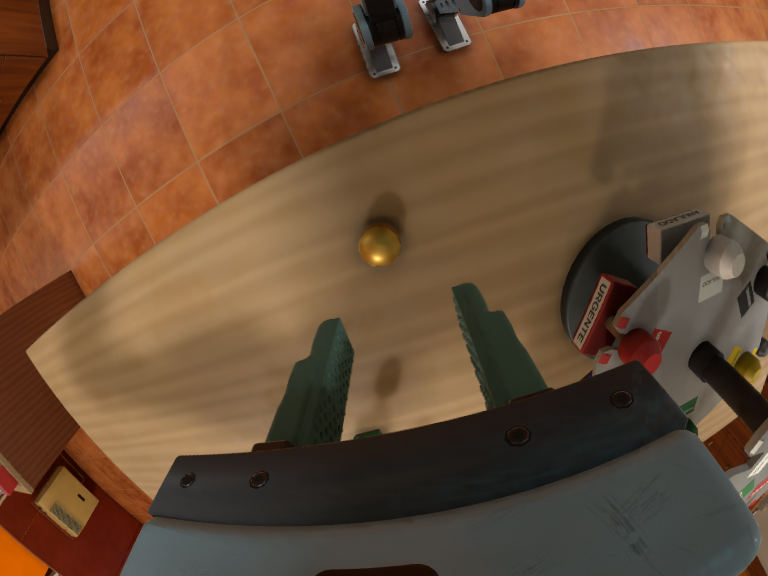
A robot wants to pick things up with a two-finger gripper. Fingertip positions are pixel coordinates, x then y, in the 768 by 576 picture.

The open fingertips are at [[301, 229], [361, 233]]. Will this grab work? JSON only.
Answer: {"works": false, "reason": "finger_hits_object"}

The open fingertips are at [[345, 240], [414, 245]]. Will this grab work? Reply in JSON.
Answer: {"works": true}

